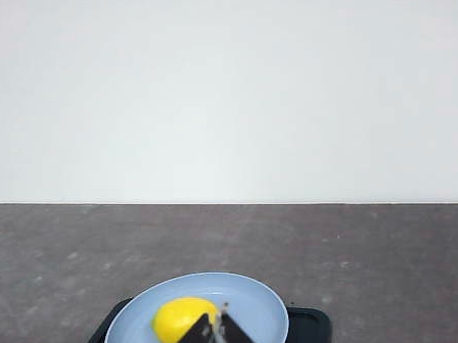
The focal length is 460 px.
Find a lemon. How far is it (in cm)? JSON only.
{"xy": [178, 314], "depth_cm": 46.8}
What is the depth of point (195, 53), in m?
0.734
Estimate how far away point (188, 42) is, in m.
0.729
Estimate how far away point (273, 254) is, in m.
0.662
